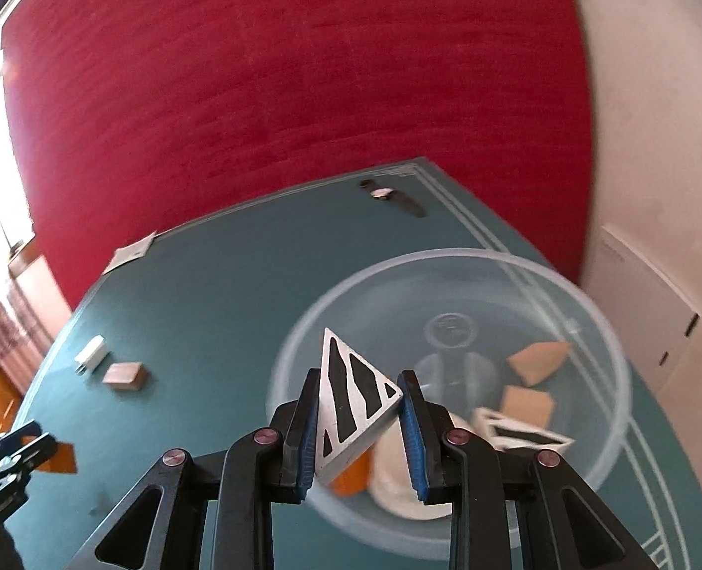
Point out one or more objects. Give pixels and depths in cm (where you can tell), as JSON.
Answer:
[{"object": "striped white wedge", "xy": [523, 431], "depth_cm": 12.2}, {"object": "clear plastic bowl", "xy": [603, 374]}]

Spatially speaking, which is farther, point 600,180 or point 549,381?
point 600,180

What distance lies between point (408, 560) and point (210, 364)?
0.23 m

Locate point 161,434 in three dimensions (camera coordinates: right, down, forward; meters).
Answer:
(-0.158, 0.121, 0.197)

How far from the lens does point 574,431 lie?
0.442 feet

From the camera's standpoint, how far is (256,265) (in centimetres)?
38.1

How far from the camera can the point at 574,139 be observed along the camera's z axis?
557 mm

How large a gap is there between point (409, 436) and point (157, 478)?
0.237 feet

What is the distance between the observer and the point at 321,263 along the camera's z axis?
0.35 m

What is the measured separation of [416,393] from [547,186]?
760 mm

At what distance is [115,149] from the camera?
525 millimetres

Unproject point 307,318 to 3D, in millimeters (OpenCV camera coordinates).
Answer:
(-31, 24, 223)

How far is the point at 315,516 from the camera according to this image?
0.14 meters

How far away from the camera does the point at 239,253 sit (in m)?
0.42

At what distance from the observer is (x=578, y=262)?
2.467 feet

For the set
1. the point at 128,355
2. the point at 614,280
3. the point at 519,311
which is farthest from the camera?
the point at 614,280

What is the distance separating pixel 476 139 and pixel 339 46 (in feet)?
1.13

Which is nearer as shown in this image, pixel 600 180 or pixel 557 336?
pixel 557 336
